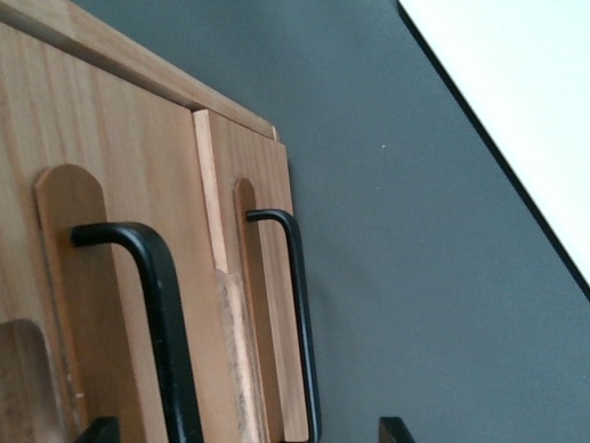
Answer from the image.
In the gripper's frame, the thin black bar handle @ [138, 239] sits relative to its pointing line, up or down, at 6.6 cm up.
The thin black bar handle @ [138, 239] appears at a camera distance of 14.5 cm.
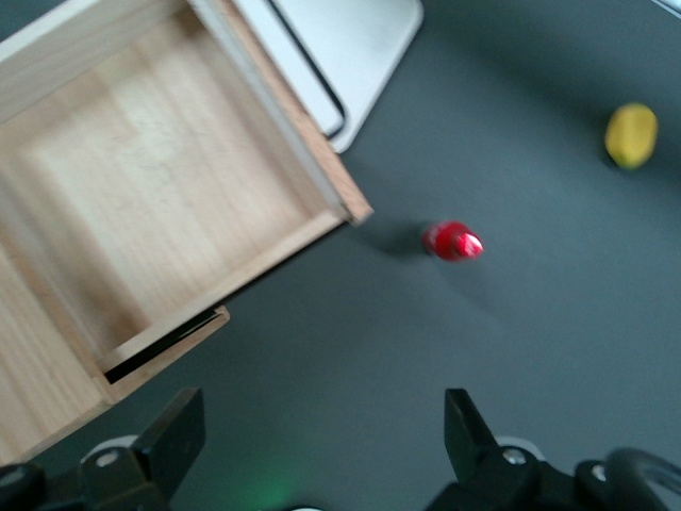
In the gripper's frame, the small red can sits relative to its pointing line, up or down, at 3.0 cm up.
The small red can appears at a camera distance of 47.4 cm.
